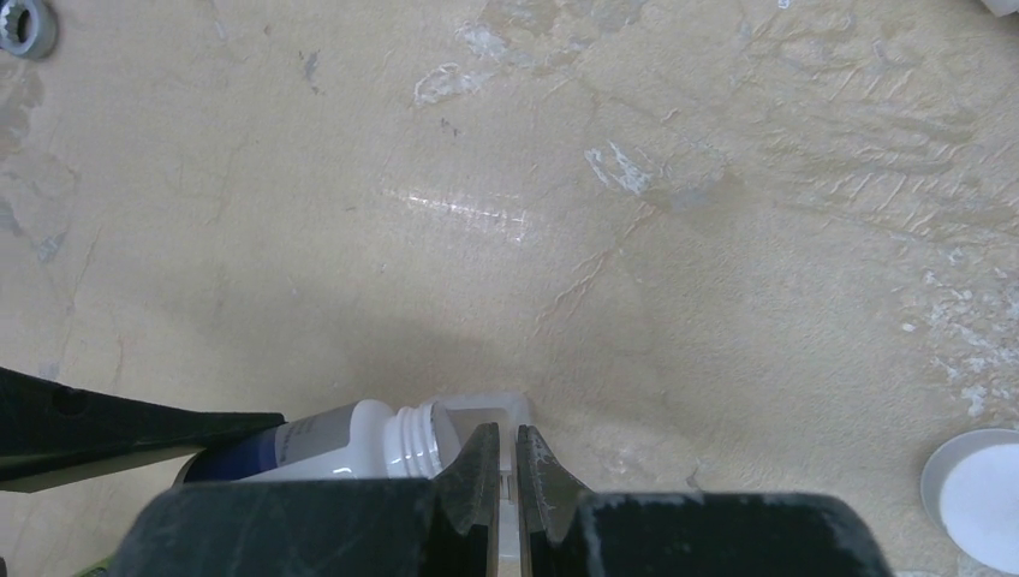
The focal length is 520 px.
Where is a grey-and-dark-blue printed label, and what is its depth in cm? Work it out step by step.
Pixel: (313, 435)
Endpoints: (186, 475), (348, 424)
Apparent span = sqrt((348 - 186)**2 + (475 - 424)**2) = 170 px
Physical span ~ 5.5 cm
Distance from the camera = focal length * physical span / apparent span = 520 * 5.5 / 170 = 16.8 cm
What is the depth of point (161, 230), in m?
0.25
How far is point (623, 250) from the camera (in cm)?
18.6
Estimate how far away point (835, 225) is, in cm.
16.5
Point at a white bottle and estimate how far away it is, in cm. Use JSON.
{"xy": [362, 441], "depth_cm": 16.0}
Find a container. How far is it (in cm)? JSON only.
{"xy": [971, 471], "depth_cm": 14.9}
